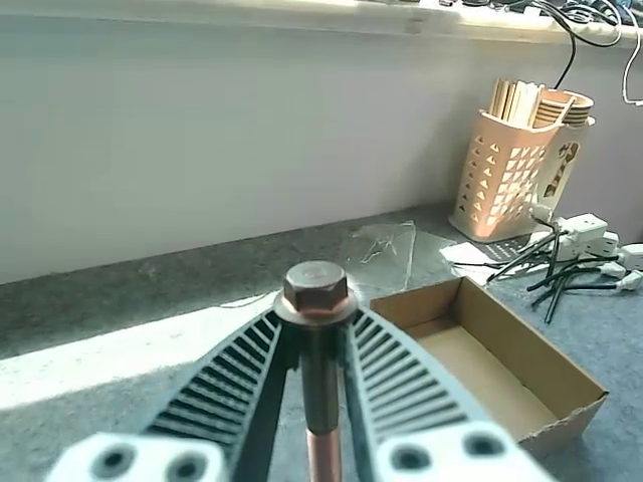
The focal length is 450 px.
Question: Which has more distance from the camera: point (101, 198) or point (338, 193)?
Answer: point (338, 193)

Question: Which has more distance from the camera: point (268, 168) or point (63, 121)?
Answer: point (268, 168)

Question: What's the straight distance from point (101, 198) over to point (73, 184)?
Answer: 2.8 centimetres

